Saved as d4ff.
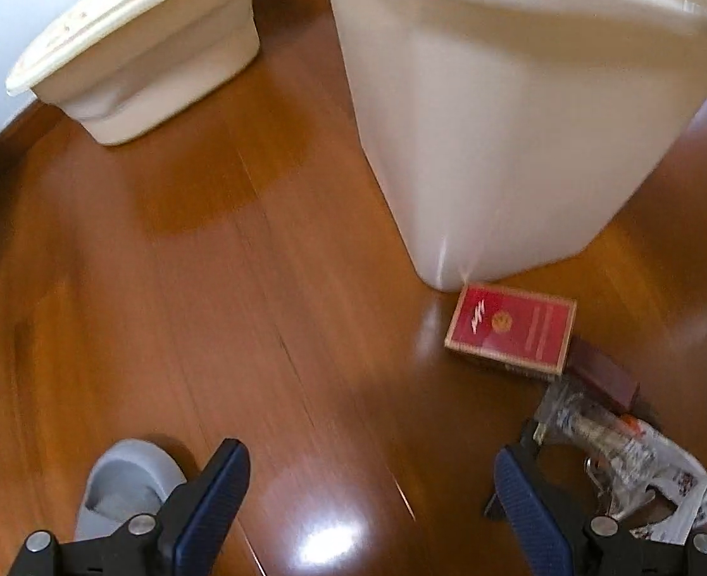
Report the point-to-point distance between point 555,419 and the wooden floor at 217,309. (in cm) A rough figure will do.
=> 29 centimetres
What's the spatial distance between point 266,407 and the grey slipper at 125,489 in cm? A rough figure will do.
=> 14 centimetres
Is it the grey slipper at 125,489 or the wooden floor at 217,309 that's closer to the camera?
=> the grey slipper
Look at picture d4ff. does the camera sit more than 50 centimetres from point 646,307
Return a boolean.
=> false
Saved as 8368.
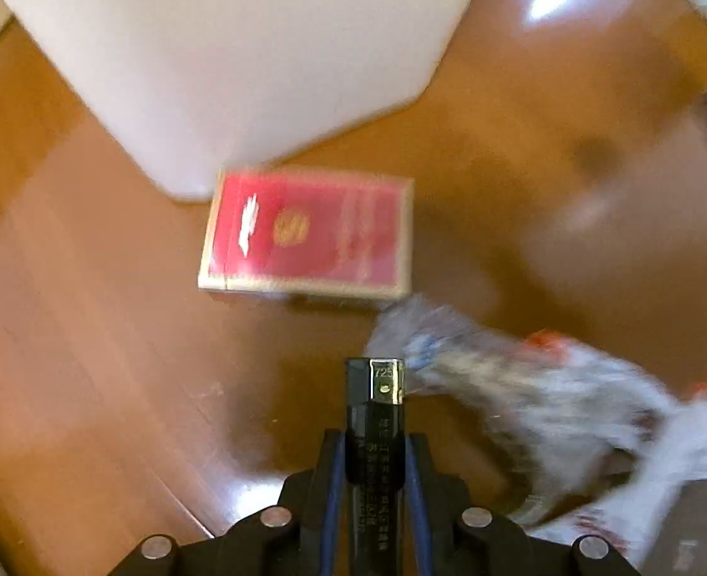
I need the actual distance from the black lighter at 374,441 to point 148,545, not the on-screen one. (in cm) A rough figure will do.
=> 7 centimetres
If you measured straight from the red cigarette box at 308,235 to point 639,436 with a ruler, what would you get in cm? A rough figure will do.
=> 19 centimetres
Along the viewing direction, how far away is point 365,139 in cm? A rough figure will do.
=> 22 centimetres
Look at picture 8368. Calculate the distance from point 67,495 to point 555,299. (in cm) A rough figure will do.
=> 30 centimetres
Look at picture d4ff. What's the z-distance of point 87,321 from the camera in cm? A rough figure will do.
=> 34 centimetres
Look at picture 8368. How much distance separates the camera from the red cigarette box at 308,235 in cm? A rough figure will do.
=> 18 centimetres
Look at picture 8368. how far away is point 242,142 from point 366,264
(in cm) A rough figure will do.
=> 8 centimetres
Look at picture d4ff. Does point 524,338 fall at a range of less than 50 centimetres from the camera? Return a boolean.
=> true
